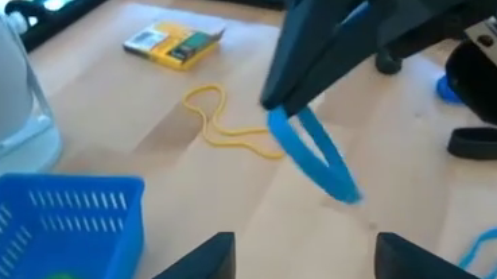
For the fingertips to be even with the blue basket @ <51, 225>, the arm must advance 0.211 meters.
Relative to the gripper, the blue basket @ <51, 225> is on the left.
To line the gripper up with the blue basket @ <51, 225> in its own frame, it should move 0.178 meters left and 0.097 meters down.
